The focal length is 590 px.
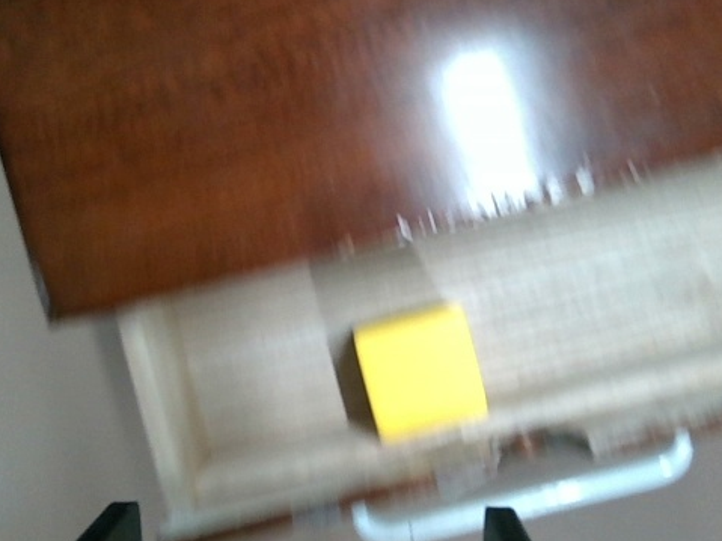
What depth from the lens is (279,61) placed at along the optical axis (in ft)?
0.701

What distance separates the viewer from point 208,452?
0.945 feet

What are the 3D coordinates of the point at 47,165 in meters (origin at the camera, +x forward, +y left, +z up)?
(0.212, 0.114, 0.038)

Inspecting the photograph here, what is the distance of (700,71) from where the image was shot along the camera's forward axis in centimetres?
21.5

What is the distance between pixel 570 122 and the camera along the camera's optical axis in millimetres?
214

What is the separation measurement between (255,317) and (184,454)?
75 mm

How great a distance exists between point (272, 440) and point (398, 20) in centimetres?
20.2

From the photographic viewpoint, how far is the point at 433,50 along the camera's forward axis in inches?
8.44

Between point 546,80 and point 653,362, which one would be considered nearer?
point 546,80

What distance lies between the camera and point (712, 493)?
423 mm

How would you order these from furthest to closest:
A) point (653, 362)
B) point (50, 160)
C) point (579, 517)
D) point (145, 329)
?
point (579, 517), point (653, 362), point (145, 329), point (50, 160)

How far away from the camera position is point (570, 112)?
0.703 feet

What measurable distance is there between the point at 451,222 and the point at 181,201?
0.098m

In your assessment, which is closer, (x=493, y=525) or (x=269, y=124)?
(x=493, y=525)

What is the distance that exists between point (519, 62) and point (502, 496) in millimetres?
192

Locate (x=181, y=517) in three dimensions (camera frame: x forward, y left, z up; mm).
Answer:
(236, 75, -103)

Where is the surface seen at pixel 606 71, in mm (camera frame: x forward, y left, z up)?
(215, -89, 72)

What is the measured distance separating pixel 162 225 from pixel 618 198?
0.222 m

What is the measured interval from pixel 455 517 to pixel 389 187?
160 mm

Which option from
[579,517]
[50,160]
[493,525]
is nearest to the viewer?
[493,525]

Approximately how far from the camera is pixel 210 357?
0.963ft

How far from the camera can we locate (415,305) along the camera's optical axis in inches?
11.64

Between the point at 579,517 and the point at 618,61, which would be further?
the point at 579,517
